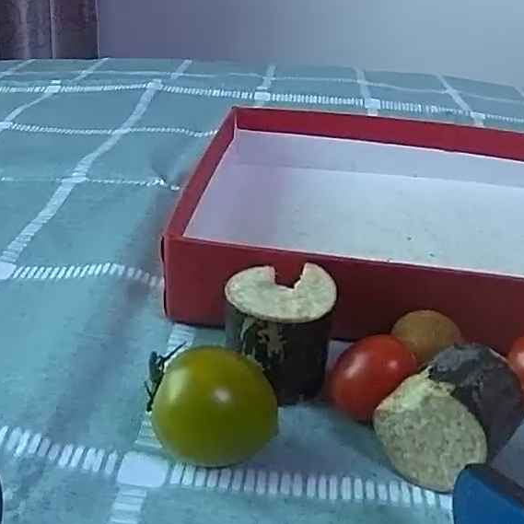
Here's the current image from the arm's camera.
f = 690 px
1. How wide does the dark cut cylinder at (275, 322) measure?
32 millimeters
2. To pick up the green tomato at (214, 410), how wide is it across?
34 millimeters
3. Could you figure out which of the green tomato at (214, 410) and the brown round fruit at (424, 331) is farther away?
The brown round fruit
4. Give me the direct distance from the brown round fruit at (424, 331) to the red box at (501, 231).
144 millimeters
